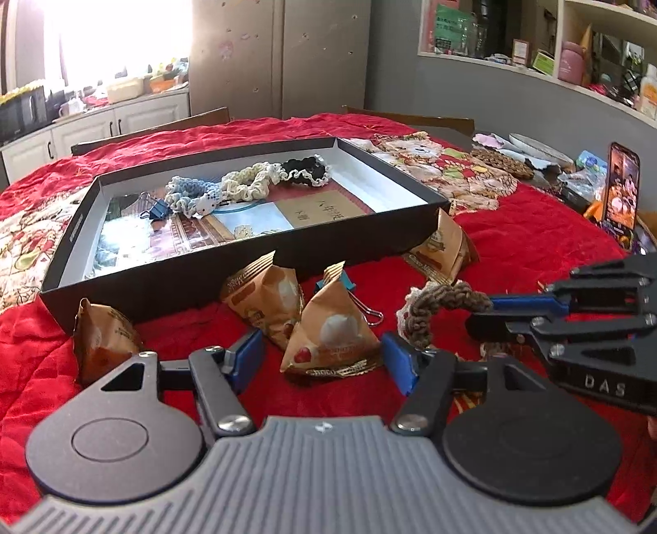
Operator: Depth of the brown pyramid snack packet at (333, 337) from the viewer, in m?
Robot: 0.142
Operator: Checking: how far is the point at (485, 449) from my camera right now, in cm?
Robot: 4.6
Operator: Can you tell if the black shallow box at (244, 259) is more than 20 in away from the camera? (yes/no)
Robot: no
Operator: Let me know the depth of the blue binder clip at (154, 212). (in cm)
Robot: 25.9
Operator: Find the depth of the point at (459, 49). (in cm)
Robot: 98.2
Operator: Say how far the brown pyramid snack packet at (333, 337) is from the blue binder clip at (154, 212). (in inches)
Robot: 8.7
